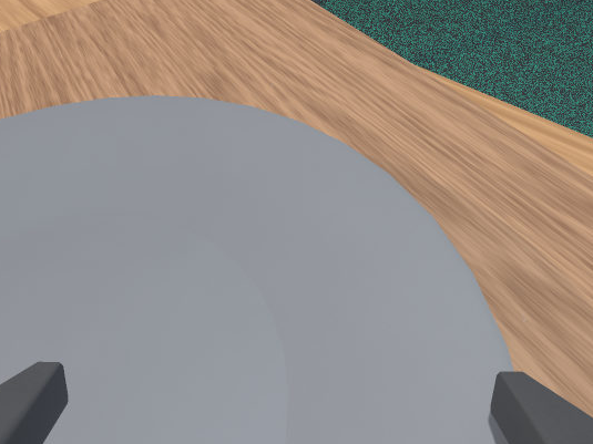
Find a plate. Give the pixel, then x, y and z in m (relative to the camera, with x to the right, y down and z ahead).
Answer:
[207,303], at (-0.029, 0.027, 0.159)

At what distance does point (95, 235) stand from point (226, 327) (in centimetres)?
6.9

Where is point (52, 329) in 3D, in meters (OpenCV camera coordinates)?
(-0.079, 0.035, 0.157)

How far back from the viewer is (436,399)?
121mm

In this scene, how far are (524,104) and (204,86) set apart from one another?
1455mm

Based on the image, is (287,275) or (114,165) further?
(114,165)

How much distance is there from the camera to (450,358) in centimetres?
12.6

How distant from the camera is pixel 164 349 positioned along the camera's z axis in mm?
149

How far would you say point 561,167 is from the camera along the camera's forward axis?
194 mm

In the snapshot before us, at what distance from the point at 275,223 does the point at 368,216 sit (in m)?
0.033

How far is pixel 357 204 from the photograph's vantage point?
0.542 feet

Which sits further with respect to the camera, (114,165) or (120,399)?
(114,165)

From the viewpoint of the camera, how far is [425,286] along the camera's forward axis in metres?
0.141

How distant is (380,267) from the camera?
0.150 meters

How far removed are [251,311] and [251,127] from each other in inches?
3.03

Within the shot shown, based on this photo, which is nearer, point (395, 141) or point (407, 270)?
point (407, 270)

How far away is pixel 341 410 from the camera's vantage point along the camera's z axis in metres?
0.129

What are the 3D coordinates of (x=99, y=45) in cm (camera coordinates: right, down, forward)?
(-12.1, -10.8, 29.7)
